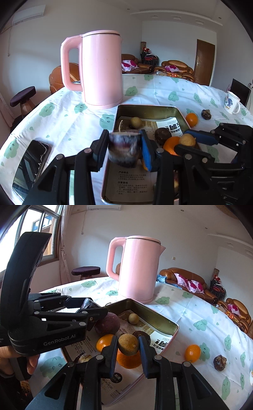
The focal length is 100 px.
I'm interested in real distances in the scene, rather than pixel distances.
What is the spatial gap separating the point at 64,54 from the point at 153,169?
29.1 cm

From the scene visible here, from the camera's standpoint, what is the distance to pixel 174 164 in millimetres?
61

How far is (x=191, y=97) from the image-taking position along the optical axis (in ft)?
1.190

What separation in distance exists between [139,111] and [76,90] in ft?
0.643

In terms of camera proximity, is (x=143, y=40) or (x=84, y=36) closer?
(x=84, y=36)

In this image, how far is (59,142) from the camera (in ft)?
0.553

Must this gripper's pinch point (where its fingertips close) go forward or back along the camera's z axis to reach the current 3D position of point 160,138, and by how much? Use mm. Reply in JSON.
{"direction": "forward", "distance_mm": 35}

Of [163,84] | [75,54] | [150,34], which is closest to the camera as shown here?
[163,84]

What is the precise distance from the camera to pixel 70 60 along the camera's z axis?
1.873 m

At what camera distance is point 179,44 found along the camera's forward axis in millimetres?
2937

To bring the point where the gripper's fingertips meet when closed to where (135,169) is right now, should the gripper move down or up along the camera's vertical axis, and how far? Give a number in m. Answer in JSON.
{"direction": "down", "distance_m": 0.067}

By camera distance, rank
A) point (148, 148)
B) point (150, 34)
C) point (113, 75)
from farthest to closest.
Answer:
point (150, 34), point (113, 75), point (148, 148)

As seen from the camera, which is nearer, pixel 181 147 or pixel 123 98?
pixel 181 147

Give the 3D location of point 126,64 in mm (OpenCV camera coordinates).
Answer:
(89, -1283, 2629)

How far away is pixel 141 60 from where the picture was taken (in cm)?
393.8

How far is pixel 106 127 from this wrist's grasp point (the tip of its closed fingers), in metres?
0.101

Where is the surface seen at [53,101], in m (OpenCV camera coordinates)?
(-0.243, -0.022, 0.269)

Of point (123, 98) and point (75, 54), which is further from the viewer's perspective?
point (75, 54)

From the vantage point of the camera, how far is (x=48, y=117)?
223mm

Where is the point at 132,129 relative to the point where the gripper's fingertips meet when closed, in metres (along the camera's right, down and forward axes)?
(0.020, 0.014, 0.086)

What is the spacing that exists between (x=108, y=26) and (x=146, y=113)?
3.318 meters

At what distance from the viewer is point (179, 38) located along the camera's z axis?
2776 millimetres

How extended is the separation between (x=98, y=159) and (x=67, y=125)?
191mm

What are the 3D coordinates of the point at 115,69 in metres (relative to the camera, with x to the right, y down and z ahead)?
(-0.022, -0.109, 0.258)

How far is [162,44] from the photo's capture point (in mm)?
3375

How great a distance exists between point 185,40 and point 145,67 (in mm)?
2372

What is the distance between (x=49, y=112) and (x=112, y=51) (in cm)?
26.0
